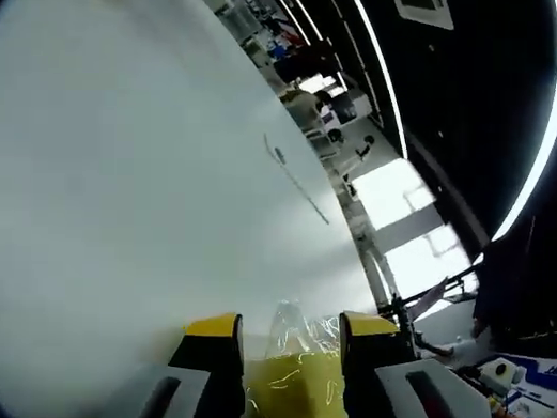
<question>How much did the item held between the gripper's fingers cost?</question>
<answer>I can't tell its cost from the photo.</answer>
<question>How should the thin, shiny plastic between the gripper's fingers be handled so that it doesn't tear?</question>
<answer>Grip gently and avoid pulling</answer>
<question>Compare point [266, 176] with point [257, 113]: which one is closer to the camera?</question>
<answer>point [266, 176]</answer>
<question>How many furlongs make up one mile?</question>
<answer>There are eight furlongs in one mile.</answer>
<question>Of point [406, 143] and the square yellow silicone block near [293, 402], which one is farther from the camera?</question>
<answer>point [406, 143]</answer>
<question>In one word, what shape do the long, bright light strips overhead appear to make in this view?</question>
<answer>Curved</answer>
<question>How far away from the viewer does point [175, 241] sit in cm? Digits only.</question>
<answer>12</answer>
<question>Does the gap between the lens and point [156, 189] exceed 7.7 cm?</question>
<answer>Yes.</answer>
